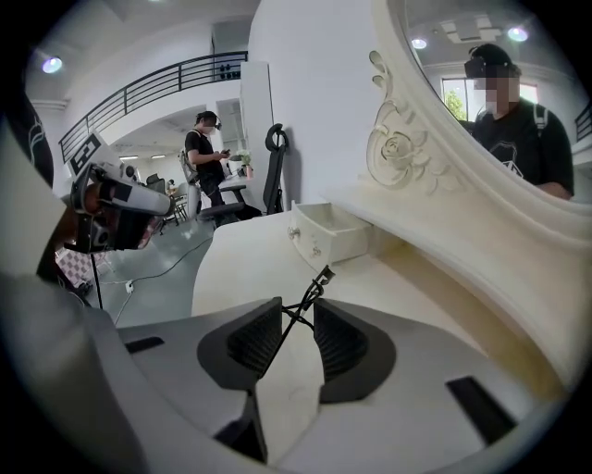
[request] How much distance separates the camera from the open drawer at x=328, y=233, in cm? Answer in a sentence.
[reply] From the viewpoint of this photo, the open drawer at x=328, y=233 is 18.7 centimetres away.
[request] how far is it the open drawer at x=328, y=233 to the person at x=202, y=139
Answer in cm. Answer in a sentence.
[reply] The estimated distance from the person at x=202, y=139 to the open drawer at x=328, y=233 is 182.9 centimetres.
[request] Tell me the distance from the viewpoint to the person at x=202, y=139. Answer in cm. Answer in a sentence.
[reply] The picture puts the person at x=202, y=139 at a depth of 120.5 centimetres.
[request] Report the depth value at the spot at x=348, y=122. Answer in cm. Answer in a sentence.
[reply] Measured from the camera, the spot at x=348, y=122 is 36.5 centimetres away.
